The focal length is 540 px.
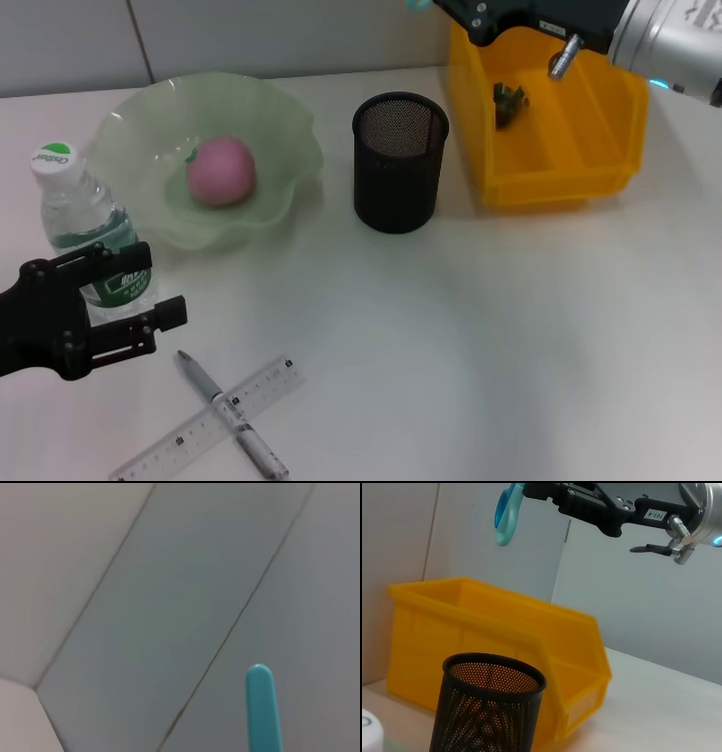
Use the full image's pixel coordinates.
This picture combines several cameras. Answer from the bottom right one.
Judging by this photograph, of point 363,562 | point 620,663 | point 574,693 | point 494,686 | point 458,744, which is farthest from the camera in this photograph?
point 620,663

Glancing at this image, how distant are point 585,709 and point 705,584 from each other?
1.548 feet

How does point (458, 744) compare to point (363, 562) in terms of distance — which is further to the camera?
point (363, 562)

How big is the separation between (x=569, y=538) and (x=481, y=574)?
28.8 centimetres

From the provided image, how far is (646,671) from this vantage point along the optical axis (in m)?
0.861

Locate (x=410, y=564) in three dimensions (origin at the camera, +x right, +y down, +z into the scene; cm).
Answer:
(-14.7, -5.9, 59.8)

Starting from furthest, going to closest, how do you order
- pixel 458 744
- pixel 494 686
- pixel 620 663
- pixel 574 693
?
pixel 620 663 > pixel 574 693 > pixel 494 686 > pixel 458 744

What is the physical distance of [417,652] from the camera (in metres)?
0.552

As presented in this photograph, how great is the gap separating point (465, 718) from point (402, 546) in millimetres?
254

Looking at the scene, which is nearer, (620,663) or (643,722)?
(643,722)

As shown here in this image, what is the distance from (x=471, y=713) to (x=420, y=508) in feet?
0.923

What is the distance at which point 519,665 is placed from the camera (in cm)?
45.6

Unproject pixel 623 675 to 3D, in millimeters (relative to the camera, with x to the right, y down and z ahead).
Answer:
(122, 87, 818)

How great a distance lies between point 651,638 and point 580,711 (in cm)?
47.6

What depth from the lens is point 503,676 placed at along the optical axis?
0.462 m

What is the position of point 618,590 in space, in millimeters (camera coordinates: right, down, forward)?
(140, -50, 984)

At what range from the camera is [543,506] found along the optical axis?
0.861 meters

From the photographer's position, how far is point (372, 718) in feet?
0.518

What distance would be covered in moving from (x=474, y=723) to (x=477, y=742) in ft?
0.051

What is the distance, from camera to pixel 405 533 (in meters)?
0.573

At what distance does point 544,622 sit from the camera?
0.624 meters

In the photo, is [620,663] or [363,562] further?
[620,663]

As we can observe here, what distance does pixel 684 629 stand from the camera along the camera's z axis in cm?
96.6
